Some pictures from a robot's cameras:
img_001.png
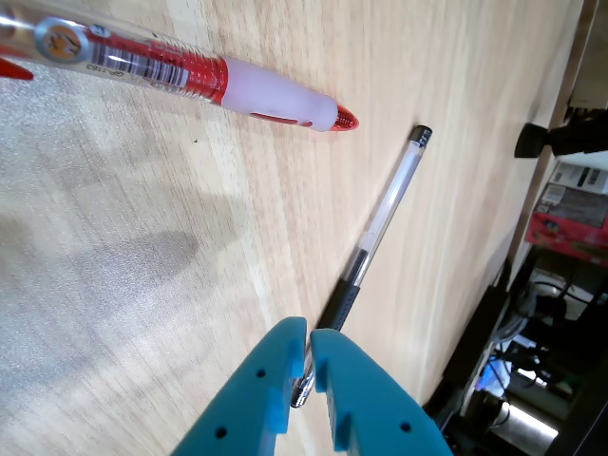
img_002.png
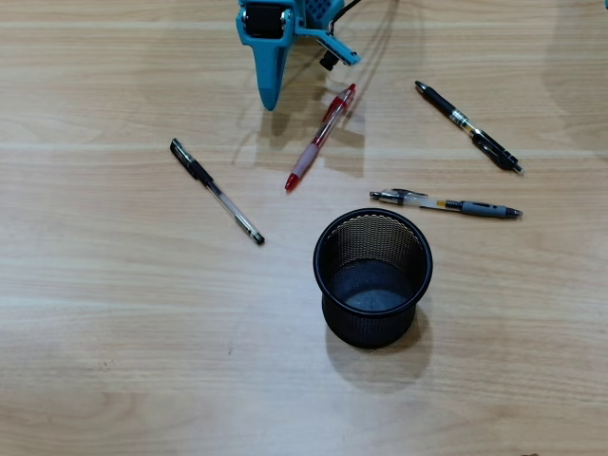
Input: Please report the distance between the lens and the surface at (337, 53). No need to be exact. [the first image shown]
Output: Estimated at 5 inches.
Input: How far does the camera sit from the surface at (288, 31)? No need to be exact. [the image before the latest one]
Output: That's 5 inches.
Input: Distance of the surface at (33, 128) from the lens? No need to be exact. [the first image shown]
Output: It's about 3 inches away.
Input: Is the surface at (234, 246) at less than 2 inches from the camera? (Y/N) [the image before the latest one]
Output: N
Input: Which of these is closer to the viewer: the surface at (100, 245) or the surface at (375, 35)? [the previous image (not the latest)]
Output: The surface at (100, 245) is nearer.
